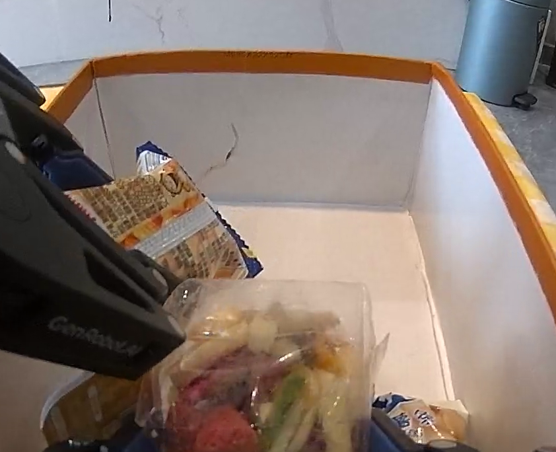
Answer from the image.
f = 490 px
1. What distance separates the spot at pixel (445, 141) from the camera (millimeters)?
Looks like 268 millimeters.
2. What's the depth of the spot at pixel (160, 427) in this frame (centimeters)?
Looks like 11.1 centimeters.
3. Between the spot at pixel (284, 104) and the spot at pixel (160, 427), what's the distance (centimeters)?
Around 22.9 centimeters, point to point.
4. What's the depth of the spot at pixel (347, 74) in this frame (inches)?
Close to 11.3 inches.
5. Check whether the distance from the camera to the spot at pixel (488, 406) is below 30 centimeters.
yes
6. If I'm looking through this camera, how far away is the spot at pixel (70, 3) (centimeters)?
Somewhere near 147.1 centimeters.
